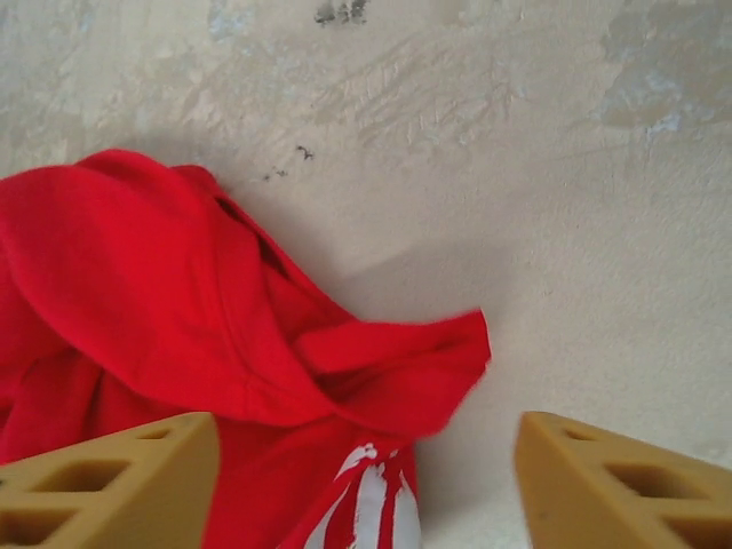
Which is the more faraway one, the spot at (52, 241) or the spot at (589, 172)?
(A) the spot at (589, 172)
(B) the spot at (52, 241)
(B) the spot at (52, 241)
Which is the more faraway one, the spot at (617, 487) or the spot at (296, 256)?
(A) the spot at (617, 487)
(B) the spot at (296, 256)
(B) the spot at (296, 256)
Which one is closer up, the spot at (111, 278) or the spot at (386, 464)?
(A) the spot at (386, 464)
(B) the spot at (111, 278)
(A) the spot at (386, 464)
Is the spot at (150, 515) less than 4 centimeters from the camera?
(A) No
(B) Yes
(A) No
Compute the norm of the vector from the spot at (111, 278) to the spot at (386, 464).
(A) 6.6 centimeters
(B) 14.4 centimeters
(B) 14.4 centimeters
